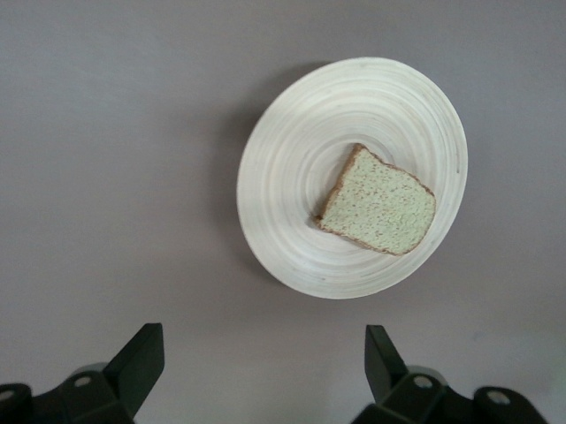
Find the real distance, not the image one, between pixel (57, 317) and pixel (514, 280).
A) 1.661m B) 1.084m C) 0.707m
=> C) 0.707m
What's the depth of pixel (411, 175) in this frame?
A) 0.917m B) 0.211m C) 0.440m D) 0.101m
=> C) 0.440m
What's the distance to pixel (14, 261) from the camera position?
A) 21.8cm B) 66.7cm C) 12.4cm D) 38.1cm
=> D) 38.1cm
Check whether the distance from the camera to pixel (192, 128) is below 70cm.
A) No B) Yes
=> B) Yes
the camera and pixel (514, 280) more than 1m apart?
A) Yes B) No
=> B) No
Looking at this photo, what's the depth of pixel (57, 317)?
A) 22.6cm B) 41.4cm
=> B) 41.4cm
